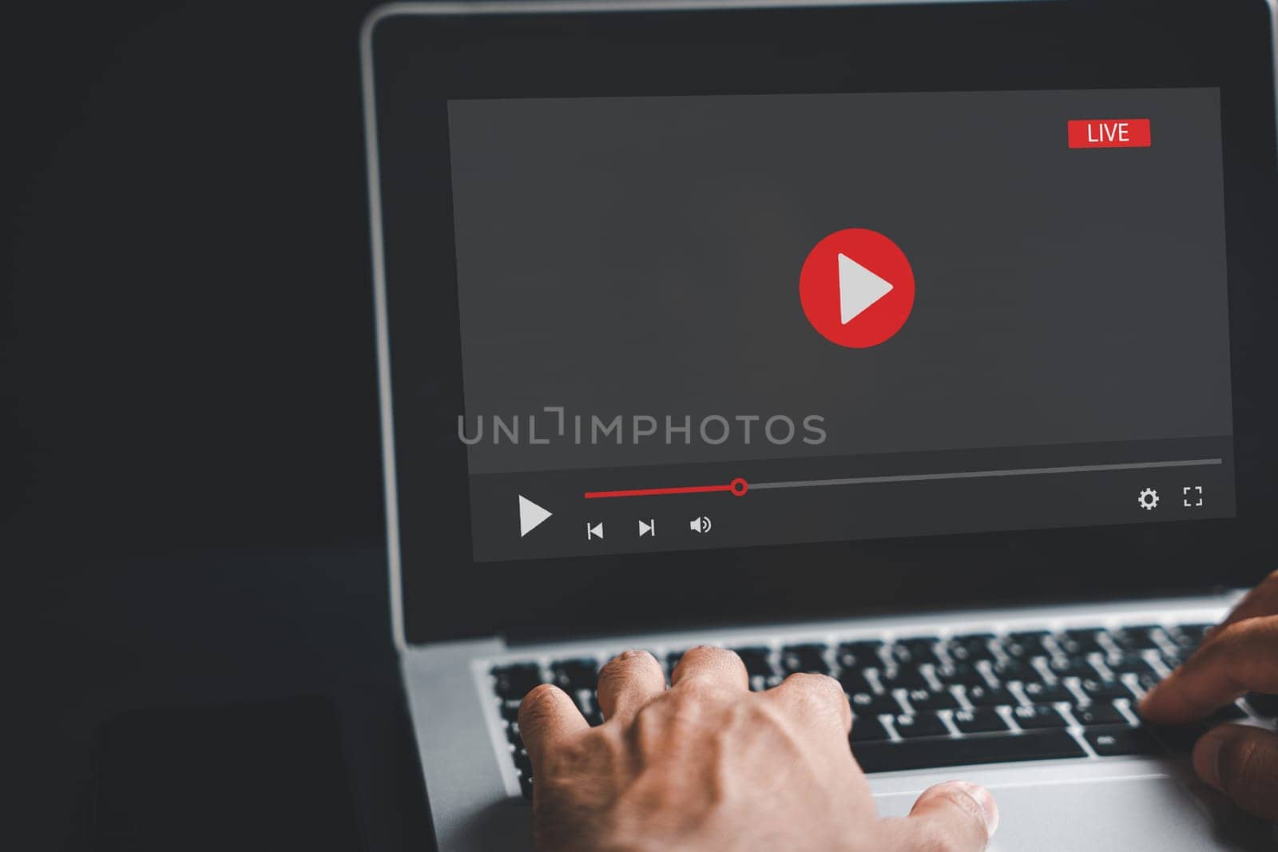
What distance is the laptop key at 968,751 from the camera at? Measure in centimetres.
about 56.9 cm
